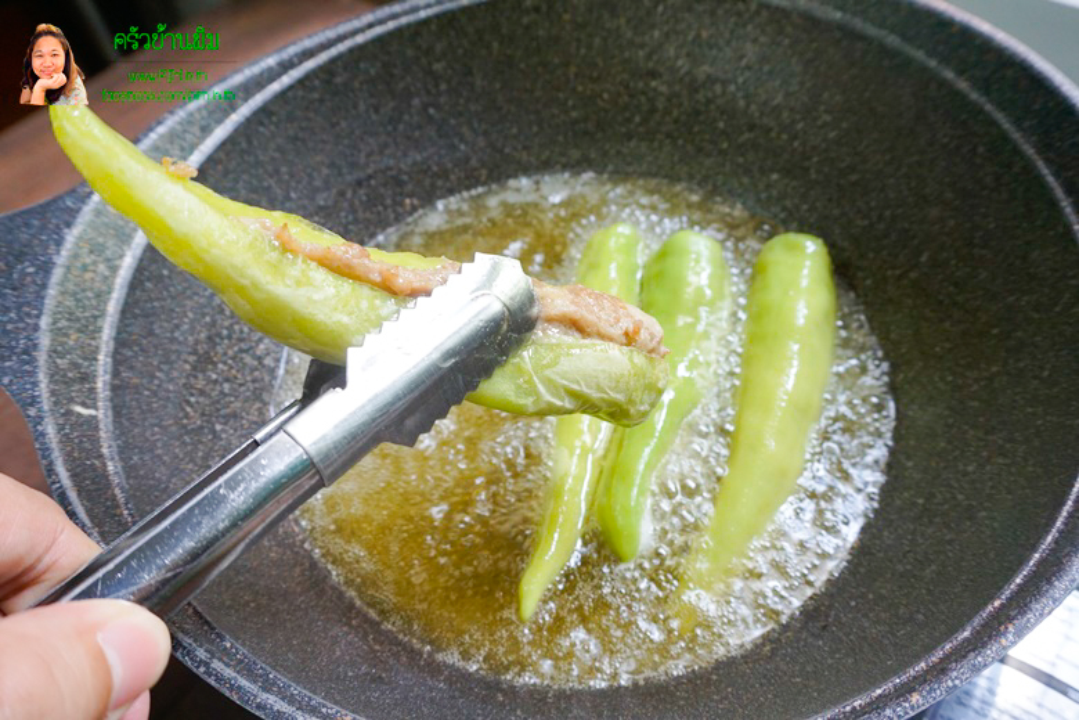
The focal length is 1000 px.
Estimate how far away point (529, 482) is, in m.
0.281
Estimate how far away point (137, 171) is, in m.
0.204
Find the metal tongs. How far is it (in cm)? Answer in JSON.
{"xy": [318, 436], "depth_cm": 18.3}
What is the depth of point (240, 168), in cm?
30.4
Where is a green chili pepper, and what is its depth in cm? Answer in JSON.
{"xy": [323, 292], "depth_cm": 21.9}
